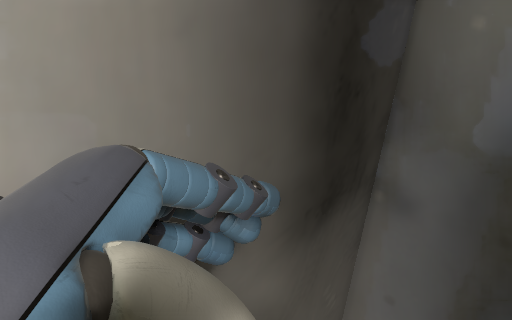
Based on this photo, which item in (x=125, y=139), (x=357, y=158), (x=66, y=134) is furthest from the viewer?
(x=357, y=158)

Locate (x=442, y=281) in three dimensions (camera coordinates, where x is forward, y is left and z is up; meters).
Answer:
(0.487, -0.193, -0.126)

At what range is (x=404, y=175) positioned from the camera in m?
0.465

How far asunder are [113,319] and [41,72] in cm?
11.3

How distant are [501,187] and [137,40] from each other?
0.349 m

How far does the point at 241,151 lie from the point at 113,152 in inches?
6.49

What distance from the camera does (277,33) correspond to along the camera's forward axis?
25.6 centimetres

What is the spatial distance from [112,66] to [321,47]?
6.17 inches

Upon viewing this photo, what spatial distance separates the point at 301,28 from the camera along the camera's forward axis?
0.893 feet

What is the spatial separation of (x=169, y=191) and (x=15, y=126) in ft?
0.220

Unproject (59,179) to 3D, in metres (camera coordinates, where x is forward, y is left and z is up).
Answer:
(0.093, 0.039, -0.004)

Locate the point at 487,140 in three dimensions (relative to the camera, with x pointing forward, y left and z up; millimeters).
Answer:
(398, -196, 17)

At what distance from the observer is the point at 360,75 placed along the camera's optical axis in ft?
1.185

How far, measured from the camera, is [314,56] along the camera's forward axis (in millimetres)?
296

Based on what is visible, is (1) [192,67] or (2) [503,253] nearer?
(1) [192,67]

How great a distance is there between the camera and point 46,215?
79 mm

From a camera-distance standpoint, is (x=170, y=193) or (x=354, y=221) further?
(x=354, y=221)

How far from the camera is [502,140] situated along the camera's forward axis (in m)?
0.390

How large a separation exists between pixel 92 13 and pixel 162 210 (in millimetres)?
74

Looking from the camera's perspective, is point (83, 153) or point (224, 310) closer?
point (224, 310)

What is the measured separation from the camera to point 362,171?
45.1 centimetres

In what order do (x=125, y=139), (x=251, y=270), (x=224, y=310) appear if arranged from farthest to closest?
(x=251, y=270)
(x=125, y=139)
(x=224, y=310)

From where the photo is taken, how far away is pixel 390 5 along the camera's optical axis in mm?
354
